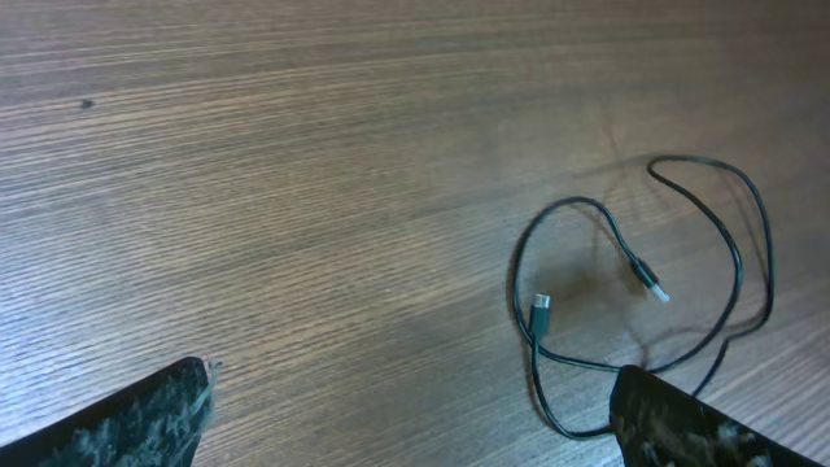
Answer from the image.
| the small plug at (643, 273) distance from fingertips | 240mm. |
